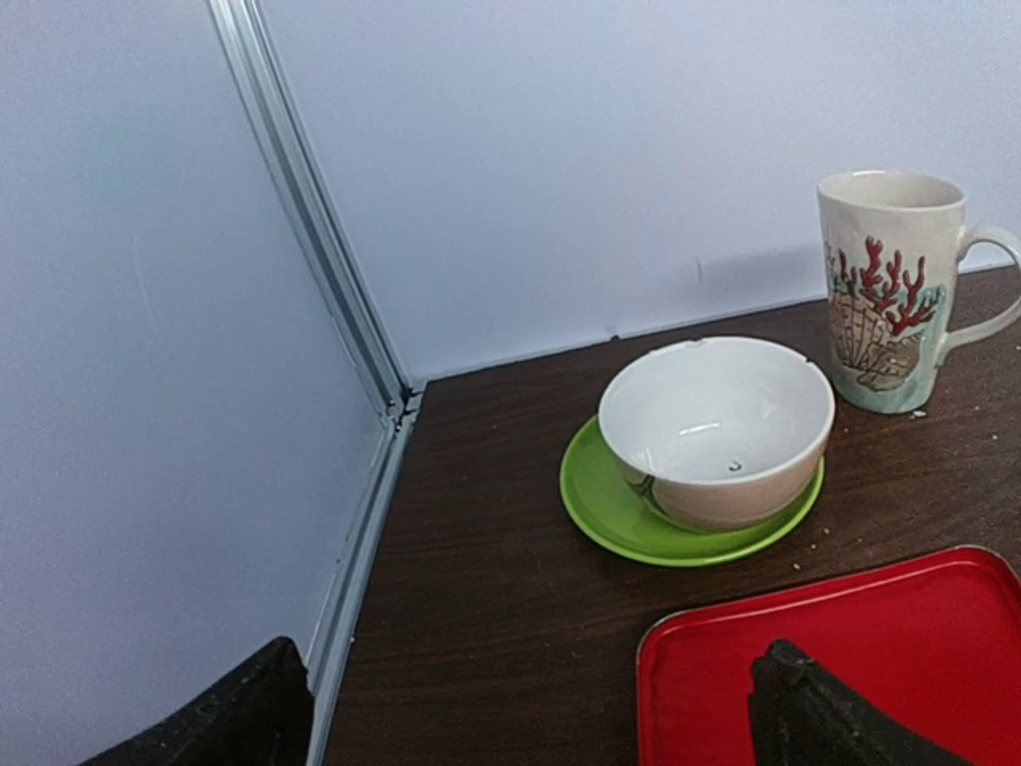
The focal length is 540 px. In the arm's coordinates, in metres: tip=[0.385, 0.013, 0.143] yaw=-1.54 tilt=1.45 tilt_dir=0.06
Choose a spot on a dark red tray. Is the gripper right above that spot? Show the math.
Dark red tray: pixel (919, 634)
Where the gripper would land: below the picture
Gap right in the picture ≈ 0.146 m
Gap up in the picture ≈ 0.048 m
Picture right, in the arm's axes = (cos(yaw), sin(yaw)) = (cos(-1.54), sin(-1.54)) = (0.031, -1.000)
Picture up, in the arm's axes = (-sin(yaw), cos(yaw)) = (1.000, 0.031)
Move = gap right * picture right + gap up * picture up = 0.146 * (0.031, -1.000) + 0.048 * (1.000, 0.031) = (0.053, -0.145) m
Target = tip + move = (0.385, 0.013) + (0.053, -0.145) = (0.438, -0.132) m
Distance to move = sqrt(0.053^2 + (-0.145)^2) = 0.154 m
Lined up (within 0.02 m)? 0.154 >= 0.02, so no
